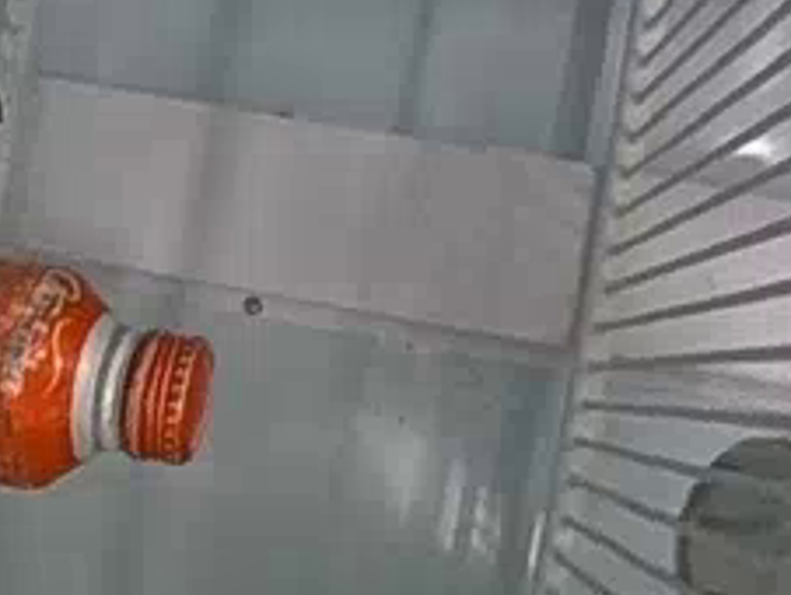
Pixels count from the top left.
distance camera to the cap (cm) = 20
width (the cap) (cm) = 2
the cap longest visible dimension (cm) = 3
